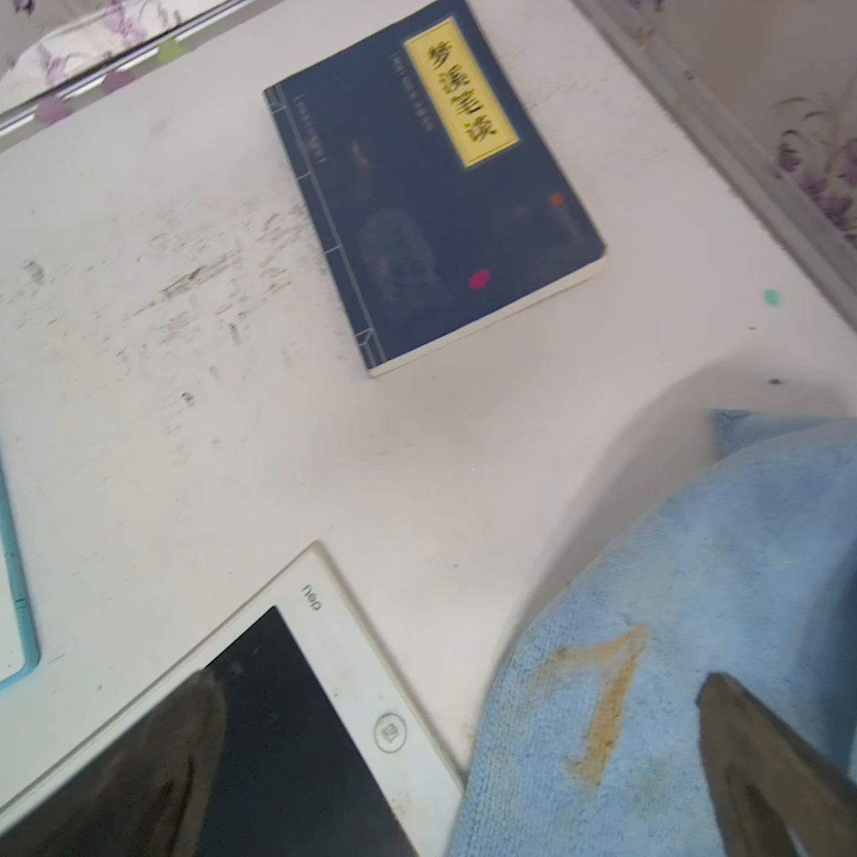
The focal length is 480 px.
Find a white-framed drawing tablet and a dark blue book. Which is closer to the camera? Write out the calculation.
White-framed drawing tablet: pixel (293, 712), depth ≈ 20.6 cm
Dark blue book: pixel (428, 187), depth ≈ 25.7 cm
Compare the depths: 20.6 < 25.7
Answer: white-framed drawing tablet
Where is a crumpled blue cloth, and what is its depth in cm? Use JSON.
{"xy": [800, 594], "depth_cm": 20.0}
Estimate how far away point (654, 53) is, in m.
0.325
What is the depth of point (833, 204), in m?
0.280
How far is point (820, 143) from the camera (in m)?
0.271
